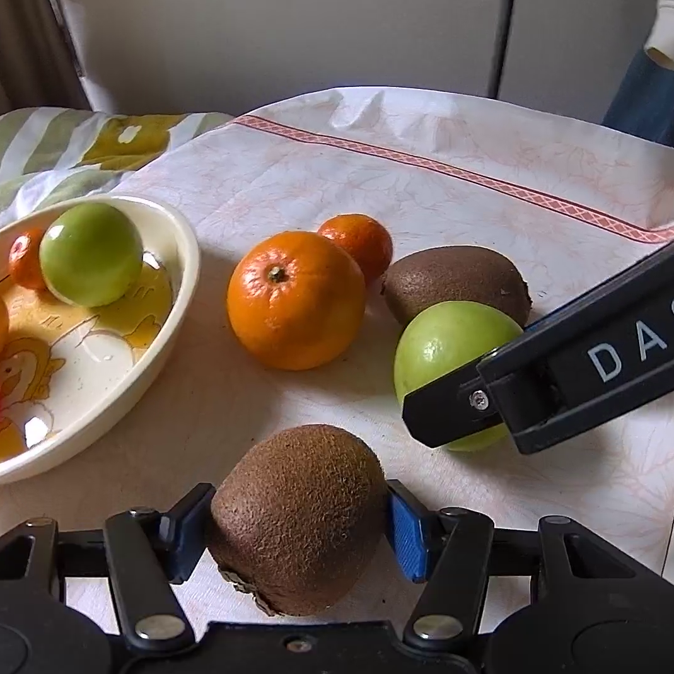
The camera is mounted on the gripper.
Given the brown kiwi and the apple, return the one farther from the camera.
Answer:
The apple.
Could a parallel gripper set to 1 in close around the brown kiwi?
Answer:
No.
